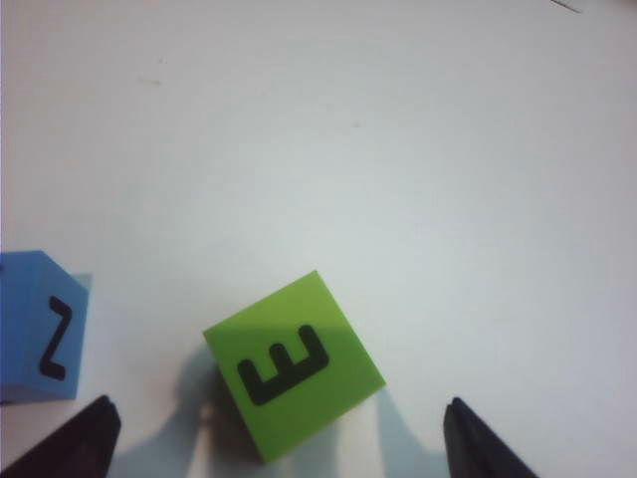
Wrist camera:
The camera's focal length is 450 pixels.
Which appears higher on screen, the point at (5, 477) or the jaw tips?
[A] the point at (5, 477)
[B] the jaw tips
B
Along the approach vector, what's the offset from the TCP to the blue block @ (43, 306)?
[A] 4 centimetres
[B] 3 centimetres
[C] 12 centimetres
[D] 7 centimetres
D
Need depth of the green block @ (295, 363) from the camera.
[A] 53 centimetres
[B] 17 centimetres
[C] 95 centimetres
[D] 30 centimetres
B
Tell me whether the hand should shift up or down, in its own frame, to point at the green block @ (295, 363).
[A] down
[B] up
A
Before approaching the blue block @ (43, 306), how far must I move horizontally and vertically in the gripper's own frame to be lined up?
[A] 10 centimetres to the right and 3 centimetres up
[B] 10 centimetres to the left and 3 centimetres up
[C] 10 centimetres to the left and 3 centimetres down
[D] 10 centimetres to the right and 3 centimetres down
C
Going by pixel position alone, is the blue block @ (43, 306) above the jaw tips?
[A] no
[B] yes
B
